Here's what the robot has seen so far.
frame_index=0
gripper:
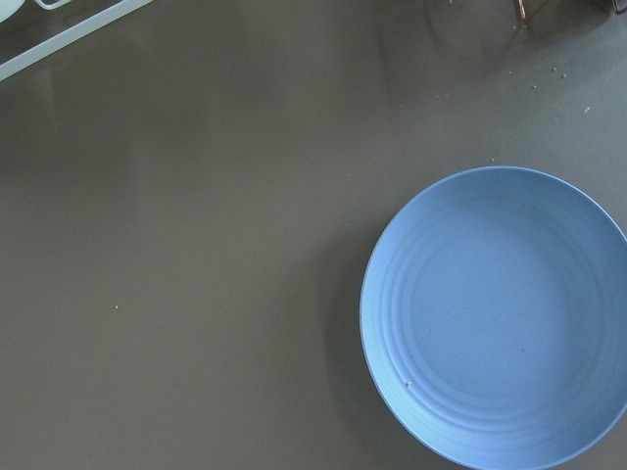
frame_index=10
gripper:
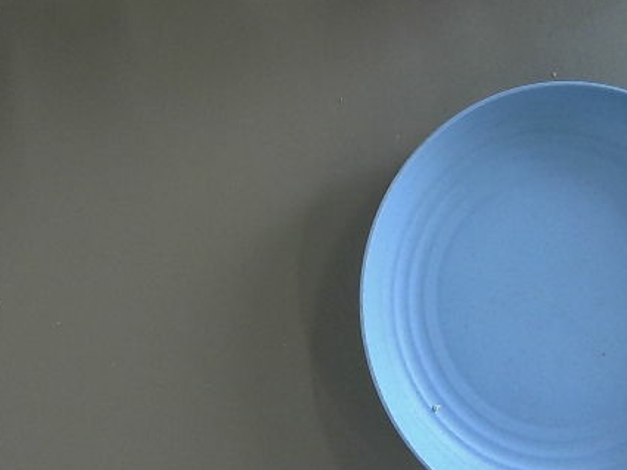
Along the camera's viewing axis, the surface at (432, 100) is 371 mm out.
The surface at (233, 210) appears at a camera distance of 356 mm.
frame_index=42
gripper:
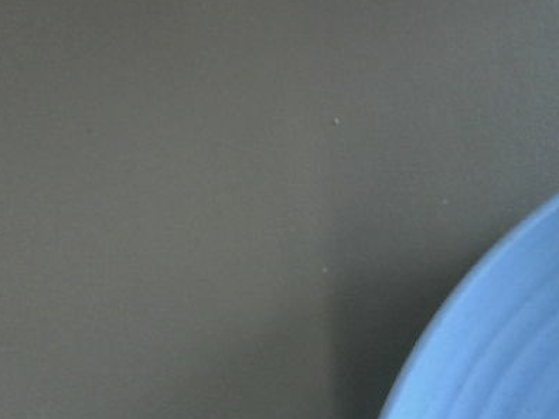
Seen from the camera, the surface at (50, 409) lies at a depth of 173 mm.
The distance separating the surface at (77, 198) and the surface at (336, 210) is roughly 67 mm.
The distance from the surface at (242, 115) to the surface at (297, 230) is 34 mm.
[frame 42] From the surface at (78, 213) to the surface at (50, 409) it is 51 mm.
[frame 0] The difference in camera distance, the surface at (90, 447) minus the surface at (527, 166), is -54 mm.
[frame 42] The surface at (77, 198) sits 175 mm from the camera.
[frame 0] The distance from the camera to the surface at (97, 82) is 353 mm.
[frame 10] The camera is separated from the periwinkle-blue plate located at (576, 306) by 369 mm.
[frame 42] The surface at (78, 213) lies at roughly 175 mm from the camera.
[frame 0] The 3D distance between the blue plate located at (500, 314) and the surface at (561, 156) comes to 145 mm.
